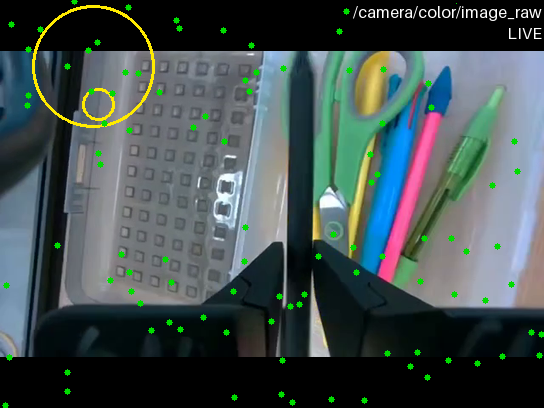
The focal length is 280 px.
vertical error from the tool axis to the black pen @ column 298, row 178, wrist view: up by 3.0 centimetres
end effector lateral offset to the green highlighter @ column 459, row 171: right by 8.4 centimetres
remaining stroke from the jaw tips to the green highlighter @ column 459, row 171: 4.1 centimetres
